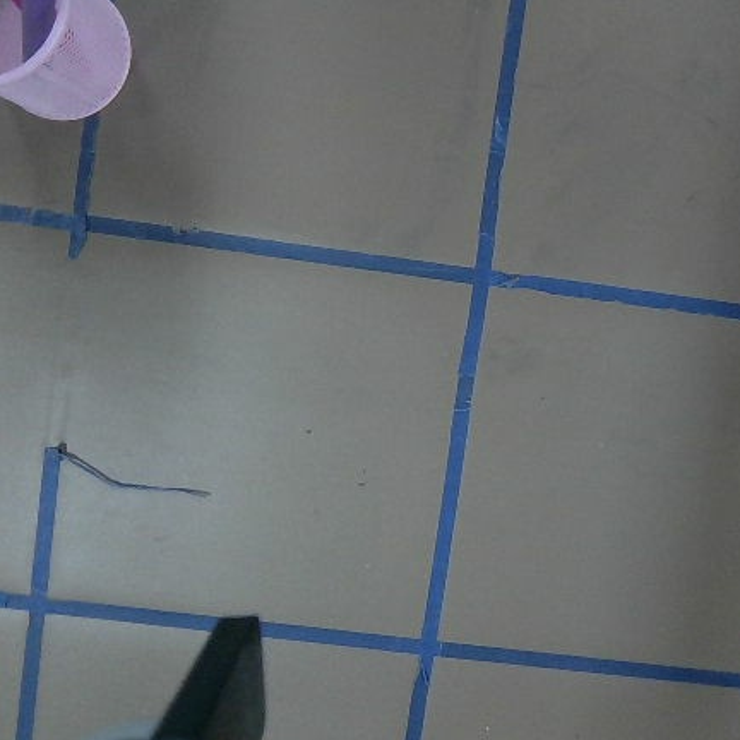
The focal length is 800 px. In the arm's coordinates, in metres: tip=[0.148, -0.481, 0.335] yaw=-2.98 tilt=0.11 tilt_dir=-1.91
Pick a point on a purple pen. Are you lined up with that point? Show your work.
Purple pen: at (35, 4)
Going straight down, the gripper lands at: (432, 428)
Gap right in the picture: about -0.191 m
Gap up in the picture: about 0.224 m
Picture right, in the arm's axes = (cos(yaw), sin(yaw)) = (cos(-2.98), sin(-2.98)) = (-0.987, -0.161)
Picture up, in the arm's axes = (-sin(yaw), cos(yaw)) = (0.161, -0.987)
Move = gap right * picture right + gap up * picture up = -0.191 * (-0.987, -0.161) + 0.224 * (0.161, -0.987) = (0.225, -0.190) m
Goal = tip + move = (0.148, -0.481) + (0.225, -0.190) = (0.373, -0.671) m
Length of the move = sqrt(0.225^2 + (-0.190)^2) = 0.294 m
Lined up (within 0.02 m)? 0.294 >= 0.02, so no
